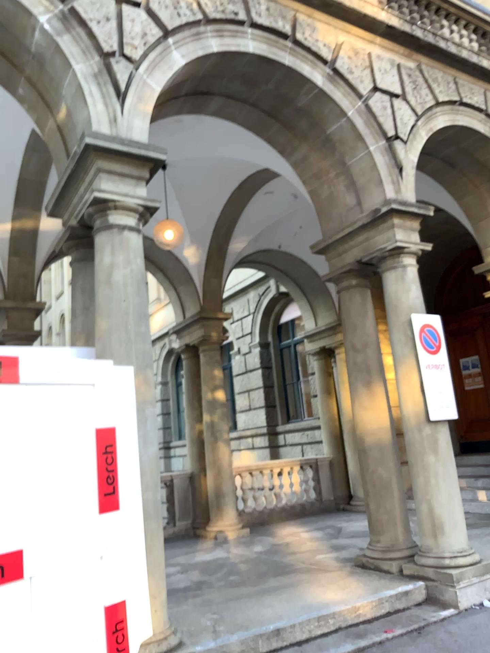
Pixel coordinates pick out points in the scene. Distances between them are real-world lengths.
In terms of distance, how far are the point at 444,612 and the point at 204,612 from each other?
1971 mm

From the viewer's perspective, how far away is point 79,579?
300 centimetres

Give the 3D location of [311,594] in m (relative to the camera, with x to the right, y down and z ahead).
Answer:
(0.57, 2.31, 4.60)

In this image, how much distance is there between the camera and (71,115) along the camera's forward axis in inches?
180

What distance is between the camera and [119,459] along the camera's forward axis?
336cm

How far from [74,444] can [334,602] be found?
263 centimetres

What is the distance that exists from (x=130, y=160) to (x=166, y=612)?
3411mm

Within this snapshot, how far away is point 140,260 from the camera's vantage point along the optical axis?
3953 millimetres

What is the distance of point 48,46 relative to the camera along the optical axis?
4.20 metres

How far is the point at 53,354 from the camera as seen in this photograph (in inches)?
125

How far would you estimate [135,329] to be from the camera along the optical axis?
3805 millimetres

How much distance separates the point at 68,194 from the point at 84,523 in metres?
2.66

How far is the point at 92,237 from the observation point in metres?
3.95

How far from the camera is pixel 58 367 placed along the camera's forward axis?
10.4 feet

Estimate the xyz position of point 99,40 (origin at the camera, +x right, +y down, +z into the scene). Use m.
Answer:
(-1.09, -2.11, 4.14)

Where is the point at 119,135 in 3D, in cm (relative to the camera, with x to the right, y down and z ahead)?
(-92, -136, 405)

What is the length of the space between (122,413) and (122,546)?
79 cm
